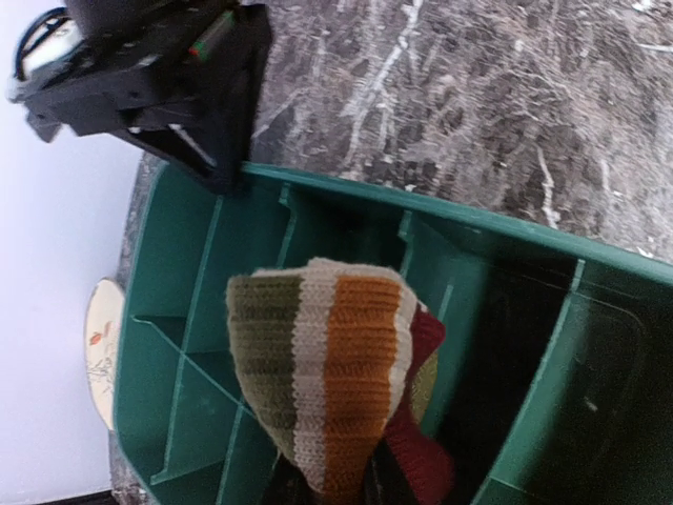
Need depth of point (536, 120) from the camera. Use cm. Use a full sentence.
The estimated depth of point (536, 120) from the camera is 16.4 centimeters.

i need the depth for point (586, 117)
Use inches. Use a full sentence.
In camera coordinates, point (586, 117) has a depth of 5.8 inches.

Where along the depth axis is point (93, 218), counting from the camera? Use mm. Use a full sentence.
Measured from the camera, point (93, 218) is 426 millimeters away.

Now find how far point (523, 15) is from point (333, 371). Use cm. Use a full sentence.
The estimated distance from point (523, 15) to point (333, 371) is 23.2 centimeters.

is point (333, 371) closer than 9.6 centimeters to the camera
yes

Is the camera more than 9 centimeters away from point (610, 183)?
yes

